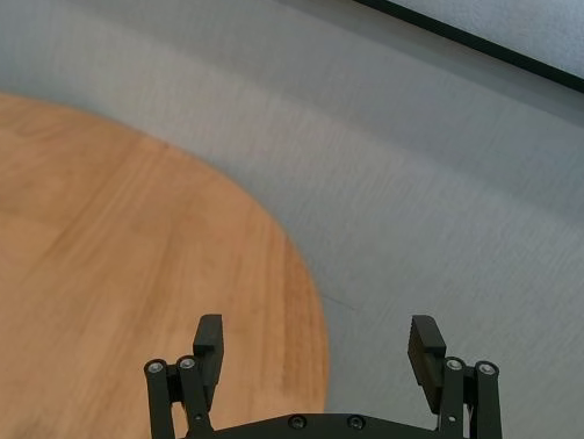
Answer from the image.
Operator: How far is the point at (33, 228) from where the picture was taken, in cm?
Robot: Maybe 37.2 centimetres.
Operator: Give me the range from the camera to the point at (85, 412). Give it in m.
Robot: Around 0.260 metres.
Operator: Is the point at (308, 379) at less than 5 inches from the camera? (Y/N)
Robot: N
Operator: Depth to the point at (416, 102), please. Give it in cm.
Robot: Close to 49.5 centimetres.
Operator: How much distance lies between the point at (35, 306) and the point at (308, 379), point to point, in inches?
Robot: Approximately 7.8 inches.
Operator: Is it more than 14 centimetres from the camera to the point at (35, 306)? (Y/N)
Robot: Y
